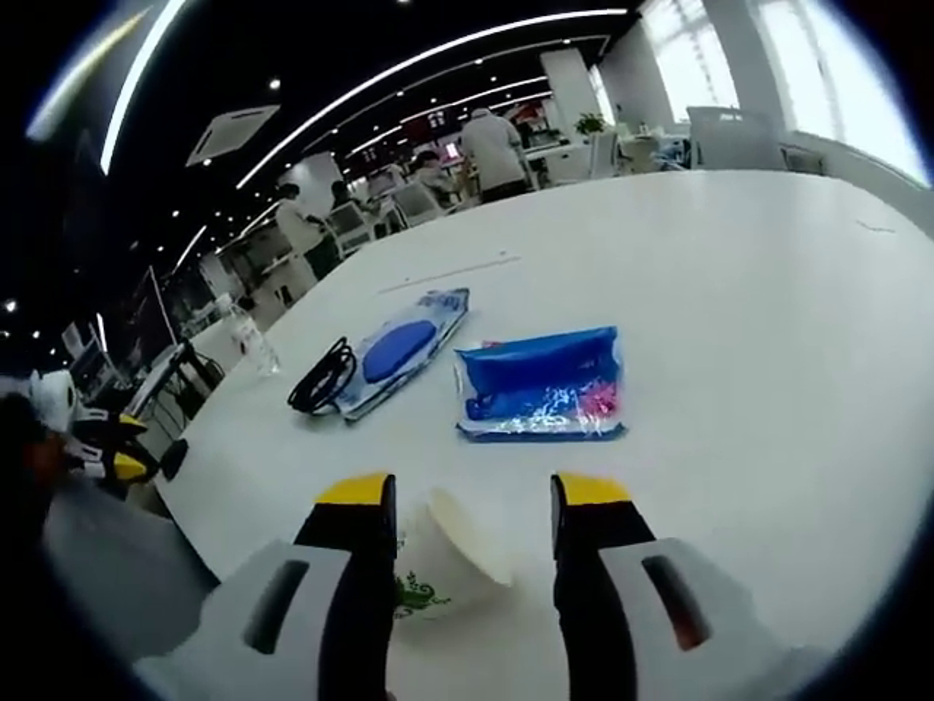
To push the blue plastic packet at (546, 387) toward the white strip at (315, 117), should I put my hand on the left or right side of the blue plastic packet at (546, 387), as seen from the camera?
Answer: Right.
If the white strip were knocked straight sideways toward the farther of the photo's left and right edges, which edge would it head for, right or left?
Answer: Right.
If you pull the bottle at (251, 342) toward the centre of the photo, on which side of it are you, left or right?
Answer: Right.
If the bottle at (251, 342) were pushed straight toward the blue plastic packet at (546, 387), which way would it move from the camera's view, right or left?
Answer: Right.
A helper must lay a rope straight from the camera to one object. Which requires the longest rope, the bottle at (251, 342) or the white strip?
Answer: The white strip.
